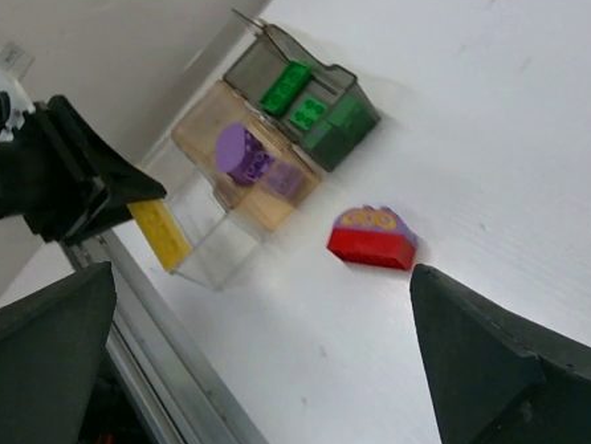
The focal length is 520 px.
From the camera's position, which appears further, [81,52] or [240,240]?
[81,52]

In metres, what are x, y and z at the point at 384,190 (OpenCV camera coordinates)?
(0.079, -0.028, 0.462)

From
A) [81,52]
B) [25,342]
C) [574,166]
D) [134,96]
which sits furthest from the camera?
[134,96]

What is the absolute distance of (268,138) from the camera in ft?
1.88

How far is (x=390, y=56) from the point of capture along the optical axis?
0.53 m

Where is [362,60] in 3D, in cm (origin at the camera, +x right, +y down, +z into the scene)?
(7.0, -17.1, 54.7)

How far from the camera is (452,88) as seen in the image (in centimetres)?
47.1

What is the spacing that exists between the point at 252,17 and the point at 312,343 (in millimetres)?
495

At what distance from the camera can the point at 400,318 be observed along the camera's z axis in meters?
0.40

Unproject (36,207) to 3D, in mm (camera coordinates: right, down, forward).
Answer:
(-191, -11, 377)

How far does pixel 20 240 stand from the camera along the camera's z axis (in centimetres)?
69.8

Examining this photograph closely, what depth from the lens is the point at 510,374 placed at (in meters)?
0.09

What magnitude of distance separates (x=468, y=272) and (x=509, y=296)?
0.113ft

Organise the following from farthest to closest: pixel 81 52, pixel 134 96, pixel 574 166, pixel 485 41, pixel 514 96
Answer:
pixel 134 96 > pixel 81 52 > pixel 485 41 > pixel 514 96 > pixel 574 166

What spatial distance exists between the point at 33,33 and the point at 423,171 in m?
0.47

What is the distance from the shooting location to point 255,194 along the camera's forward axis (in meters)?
0.47

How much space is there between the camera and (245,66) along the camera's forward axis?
1.843 feet

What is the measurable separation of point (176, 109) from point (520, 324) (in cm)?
69.0

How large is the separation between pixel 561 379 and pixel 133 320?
0.55 m

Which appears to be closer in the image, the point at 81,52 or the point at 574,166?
the point at 574,166

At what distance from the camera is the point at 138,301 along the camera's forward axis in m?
0.58

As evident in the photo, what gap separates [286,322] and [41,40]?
17.34 inches

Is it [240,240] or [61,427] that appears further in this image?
[240,240]
